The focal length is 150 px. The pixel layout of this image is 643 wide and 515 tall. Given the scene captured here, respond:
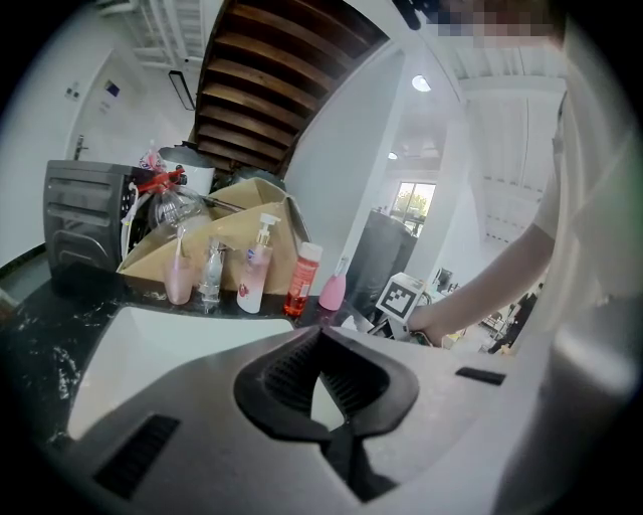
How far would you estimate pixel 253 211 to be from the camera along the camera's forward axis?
350mm

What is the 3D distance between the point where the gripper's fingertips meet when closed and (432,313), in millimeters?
230

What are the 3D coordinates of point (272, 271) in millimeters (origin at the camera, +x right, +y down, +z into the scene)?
(-150, 54, 457)

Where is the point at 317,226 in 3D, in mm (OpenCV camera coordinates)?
(-22, -209, 1157)

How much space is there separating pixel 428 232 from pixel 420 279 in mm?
434

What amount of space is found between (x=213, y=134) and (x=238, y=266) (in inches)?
84.26

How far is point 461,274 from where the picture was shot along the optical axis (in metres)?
3.441

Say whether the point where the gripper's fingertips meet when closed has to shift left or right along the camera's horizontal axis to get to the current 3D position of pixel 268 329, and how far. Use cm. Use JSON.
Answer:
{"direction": "left", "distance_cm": 15.0}

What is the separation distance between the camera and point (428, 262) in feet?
3.898

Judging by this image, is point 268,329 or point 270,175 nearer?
point 268,329

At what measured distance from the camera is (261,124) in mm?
1418

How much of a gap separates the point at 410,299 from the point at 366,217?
2.283 ft

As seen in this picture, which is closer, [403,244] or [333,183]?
[333,183]

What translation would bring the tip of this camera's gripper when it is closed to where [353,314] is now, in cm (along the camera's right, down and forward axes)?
(11.5, 17.7, 43.5)

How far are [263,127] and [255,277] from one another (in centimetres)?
199.5

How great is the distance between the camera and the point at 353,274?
3.685 feet

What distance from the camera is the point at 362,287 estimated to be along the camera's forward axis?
1.167 meters

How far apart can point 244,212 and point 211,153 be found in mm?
2270

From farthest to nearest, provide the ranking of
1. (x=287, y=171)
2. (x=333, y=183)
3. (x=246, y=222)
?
1. (x=287, y=171)
2. (x=333, y=183)
3. (x=246, y=222)

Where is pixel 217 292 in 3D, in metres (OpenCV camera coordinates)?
(-0.276, 0.103, 0.352)

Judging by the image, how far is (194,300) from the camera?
0.322 meters

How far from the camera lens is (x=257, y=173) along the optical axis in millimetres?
1205

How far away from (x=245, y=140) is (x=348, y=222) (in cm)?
187.6

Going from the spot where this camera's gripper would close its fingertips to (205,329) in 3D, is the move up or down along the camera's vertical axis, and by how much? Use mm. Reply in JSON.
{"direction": "down", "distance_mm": 136}

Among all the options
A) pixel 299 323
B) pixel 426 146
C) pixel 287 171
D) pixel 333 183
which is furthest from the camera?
pixel 287 171

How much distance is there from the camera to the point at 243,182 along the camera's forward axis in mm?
732

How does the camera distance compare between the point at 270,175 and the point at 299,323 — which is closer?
the point at 299,323
